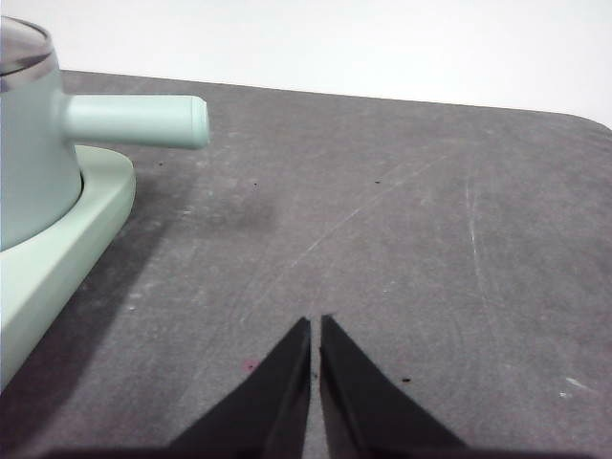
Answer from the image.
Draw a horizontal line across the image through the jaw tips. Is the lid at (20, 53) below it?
nope
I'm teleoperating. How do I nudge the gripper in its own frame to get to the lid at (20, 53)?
left: 15.2 centimeters, then up: 7.6 centimeters, then forward: 13.7 centimeters
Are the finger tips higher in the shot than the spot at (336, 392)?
yep
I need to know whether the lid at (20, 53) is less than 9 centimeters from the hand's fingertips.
nope
